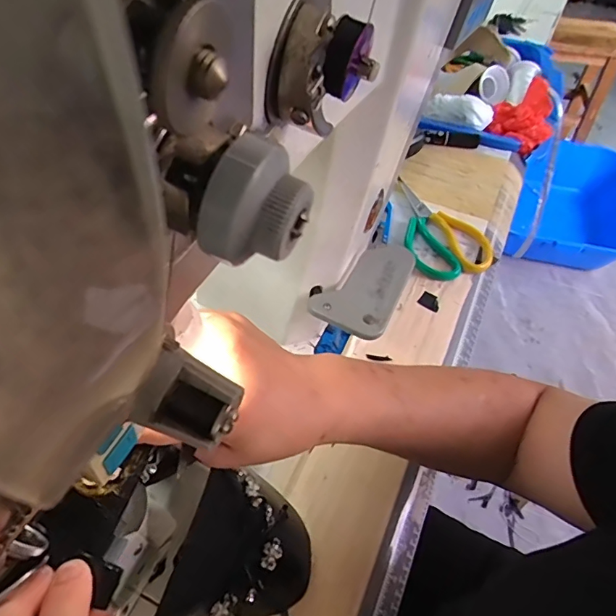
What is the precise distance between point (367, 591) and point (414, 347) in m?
0.23

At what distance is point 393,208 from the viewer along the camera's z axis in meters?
0.64

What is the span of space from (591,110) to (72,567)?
85.12 inches

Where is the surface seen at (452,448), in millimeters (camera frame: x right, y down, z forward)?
(97, 95, 322)

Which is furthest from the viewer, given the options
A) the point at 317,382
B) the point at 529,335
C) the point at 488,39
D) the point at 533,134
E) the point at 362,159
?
the point at 529,335

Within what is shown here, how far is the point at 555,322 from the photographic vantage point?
1.48 metres

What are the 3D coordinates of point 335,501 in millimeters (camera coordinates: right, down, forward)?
(23, 163, 404)

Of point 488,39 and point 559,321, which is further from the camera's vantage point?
point 559,321

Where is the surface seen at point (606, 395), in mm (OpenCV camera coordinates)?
(802, 235, 1286)

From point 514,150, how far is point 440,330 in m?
0.36

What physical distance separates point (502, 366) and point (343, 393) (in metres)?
1.29

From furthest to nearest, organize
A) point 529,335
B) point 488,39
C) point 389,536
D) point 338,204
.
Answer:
1. point 529,335
2. point 488,39
3. point 389,536
4. point 338,204

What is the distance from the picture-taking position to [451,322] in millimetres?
531

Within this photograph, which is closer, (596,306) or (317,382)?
(317,382)

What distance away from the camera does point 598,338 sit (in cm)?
141.8

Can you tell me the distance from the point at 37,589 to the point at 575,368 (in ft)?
4.66

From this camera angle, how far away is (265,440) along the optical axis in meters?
0.23

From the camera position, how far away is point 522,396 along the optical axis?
1.123 feet

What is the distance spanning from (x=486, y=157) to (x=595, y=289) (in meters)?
1.09

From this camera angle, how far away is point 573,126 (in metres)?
1.85

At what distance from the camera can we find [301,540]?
377 mm

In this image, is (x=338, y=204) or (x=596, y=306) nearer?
(x=338, y=204)

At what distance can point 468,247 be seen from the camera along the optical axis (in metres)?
0.59
